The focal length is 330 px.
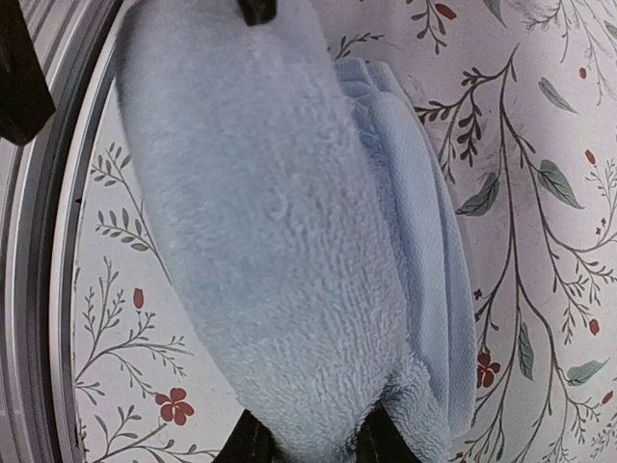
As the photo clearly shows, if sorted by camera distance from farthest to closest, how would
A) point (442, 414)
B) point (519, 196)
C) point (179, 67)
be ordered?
point (519, 196), point (442, 414), point (179, 67)

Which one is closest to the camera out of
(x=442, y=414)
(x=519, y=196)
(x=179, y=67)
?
(x=179, y=67)

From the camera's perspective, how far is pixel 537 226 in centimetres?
11.8

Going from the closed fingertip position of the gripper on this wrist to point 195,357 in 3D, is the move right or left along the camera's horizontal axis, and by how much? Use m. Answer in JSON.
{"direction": "left", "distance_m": 0.047}

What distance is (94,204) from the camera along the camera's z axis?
0.125 m

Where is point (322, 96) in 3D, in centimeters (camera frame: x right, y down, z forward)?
(0.3, -2.7, 6.3)

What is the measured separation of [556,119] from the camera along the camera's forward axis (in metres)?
0.120

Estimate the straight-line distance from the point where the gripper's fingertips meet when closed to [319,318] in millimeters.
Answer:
45

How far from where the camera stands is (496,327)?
4.57 inches

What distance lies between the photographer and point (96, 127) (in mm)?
129

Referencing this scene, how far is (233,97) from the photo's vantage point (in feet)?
0.200

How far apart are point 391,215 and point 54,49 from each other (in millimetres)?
204

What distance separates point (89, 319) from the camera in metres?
0.123

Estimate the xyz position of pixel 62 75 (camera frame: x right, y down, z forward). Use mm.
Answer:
(-136, -84, 131)

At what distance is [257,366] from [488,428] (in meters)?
0.119

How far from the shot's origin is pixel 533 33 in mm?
123

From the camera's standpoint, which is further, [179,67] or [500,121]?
[500,121]

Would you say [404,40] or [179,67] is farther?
[404,40]

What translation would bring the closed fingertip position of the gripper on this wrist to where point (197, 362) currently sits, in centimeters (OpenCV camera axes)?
(-4.7, 0.1, 2.6)

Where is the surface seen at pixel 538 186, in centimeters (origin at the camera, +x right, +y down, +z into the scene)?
(10.0, -1.9, 11.9)

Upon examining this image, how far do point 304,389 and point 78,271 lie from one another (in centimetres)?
12.1

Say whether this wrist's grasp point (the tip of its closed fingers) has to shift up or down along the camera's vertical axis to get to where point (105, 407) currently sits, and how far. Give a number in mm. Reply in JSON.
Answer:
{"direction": "down", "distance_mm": 33}

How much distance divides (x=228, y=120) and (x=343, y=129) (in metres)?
0.023

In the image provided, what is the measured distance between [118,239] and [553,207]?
0.625ft

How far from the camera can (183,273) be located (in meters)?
0.066

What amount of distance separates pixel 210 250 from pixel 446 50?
131mm

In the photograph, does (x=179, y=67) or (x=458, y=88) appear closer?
(x=179, y=67)
